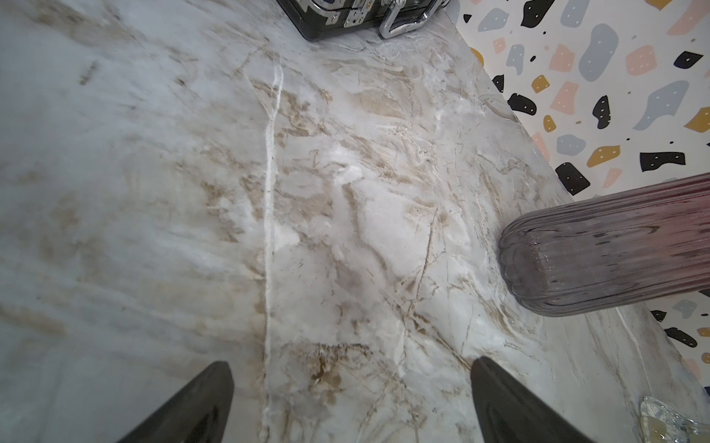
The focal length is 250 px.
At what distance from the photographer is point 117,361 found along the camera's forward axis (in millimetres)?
108

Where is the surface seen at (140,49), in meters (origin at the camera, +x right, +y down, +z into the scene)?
(-0.127, -0.103, 0.151)

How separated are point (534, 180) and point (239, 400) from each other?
0.419 meters

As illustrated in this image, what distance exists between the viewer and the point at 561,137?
0.396m

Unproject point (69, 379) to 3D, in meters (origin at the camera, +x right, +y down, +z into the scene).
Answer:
(-0.114, 0.056, 0.100)

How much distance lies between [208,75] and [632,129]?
0.521m

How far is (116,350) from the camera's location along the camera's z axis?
0.109 meters

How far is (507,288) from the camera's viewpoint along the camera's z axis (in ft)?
0.826

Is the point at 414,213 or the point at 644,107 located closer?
the point at 414,213

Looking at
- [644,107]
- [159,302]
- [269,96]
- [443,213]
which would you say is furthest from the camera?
[644,107]

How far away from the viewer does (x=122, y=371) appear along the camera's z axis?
4.26 inches

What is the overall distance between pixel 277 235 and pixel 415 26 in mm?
303

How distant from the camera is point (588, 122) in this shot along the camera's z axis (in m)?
0.369

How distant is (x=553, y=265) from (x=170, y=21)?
34.3cm

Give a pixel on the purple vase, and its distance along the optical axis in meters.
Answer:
(615, 245), 0.197 meters

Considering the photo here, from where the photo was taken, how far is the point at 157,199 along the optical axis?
0.133 meters

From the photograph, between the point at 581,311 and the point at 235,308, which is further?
the point at 581,311

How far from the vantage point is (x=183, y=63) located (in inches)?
6.34
